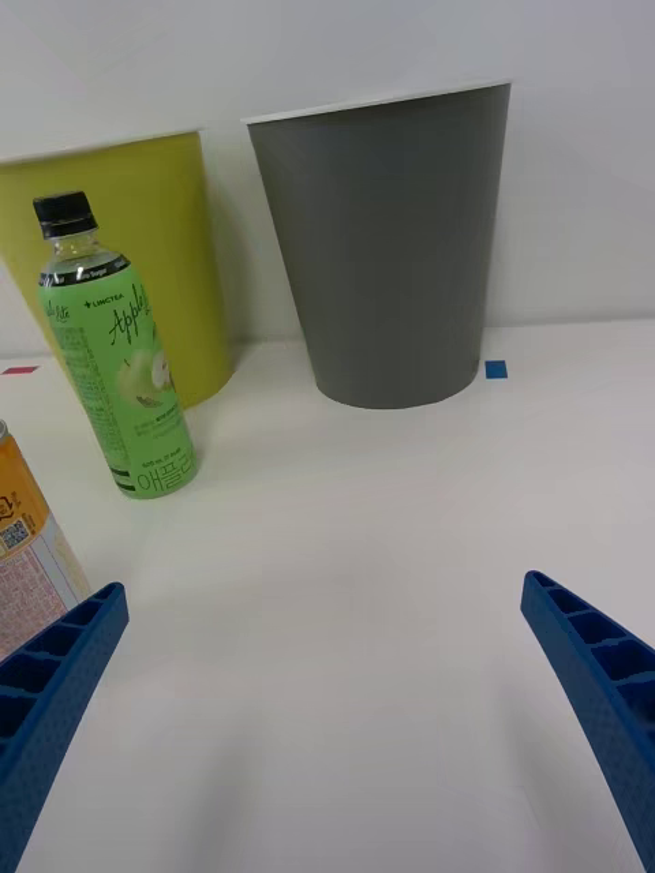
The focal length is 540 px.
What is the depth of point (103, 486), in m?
0.419
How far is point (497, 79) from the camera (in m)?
0.456
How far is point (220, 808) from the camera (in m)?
0.213
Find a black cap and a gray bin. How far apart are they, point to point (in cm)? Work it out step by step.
Black cap: pixel (67, 213), depth ~ 30.6 cm
Gray bin: pixel (385, 243), depth ~ 37.9 cm
Difference across the image ~ 19.2 cm
Depth difference = 37.9 - 30.6 = 7.3 cm
Distance = sqrt(difference across the image**2 + depth difference**2) = sqrt(19.2**2 + 7.3**2) = 20.5 cm
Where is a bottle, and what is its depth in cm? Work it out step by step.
Location: (103, 322)
Edges: (52, 196), (171, 489)
Apparent size = sqrt((171 - 52)**2 + (489 - 196)**2) = 316 px
True size ~ 20.3 cm
Depth = focal length * true size / apparent size = 540 * 20.3 / 316 = 34.7 cm
